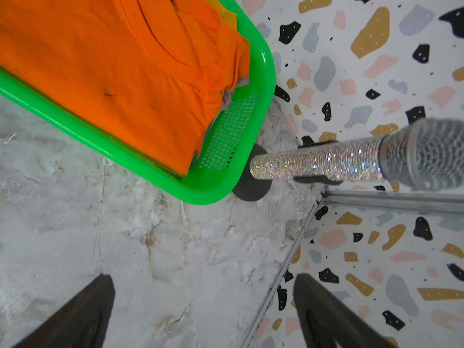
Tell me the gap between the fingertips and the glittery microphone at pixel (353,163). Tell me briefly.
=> Estimated at 17.2 cm.
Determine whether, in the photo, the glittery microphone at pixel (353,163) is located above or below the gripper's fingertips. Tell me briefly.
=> In the photo, the glittery microphone at pixel (353,163) is above the gripper's fingertips.
